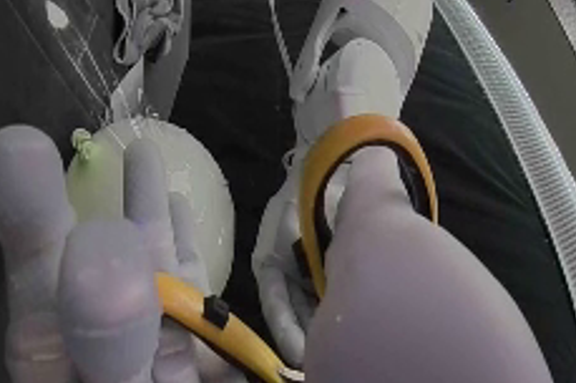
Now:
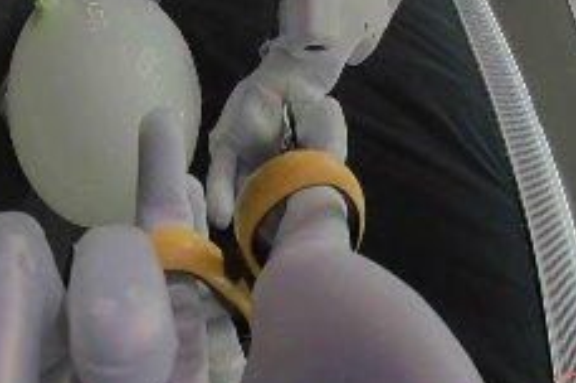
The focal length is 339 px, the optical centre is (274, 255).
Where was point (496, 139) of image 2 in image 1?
[510, 160]
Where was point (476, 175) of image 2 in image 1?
[495, 201]
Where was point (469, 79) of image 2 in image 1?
[476, 106]
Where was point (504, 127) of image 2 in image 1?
[516, 146]
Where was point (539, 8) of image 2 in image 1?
[534, 21]
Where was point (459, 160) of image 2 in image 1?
[476, 190]
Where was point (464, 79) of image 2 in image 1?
[471, 107]
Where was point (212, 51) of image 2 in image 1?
[228, 130]
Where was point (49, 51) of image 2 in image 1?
[98, 200]
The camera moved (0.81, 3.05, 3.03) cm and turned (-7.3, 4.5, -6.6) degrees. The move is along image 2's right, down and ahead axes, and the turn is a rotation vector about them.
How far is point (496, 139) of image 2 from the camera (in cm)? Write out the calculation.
In image 1: (510, 160)
Lens distortion: too large to triangulate
Depth by eye ≈ 149.8 cm
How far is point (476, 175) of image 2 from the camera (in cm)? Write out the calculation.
In image 1: (495, 201)
Lens distortion: too large to triangulate
Depth by eye ≈ 132.9 cm
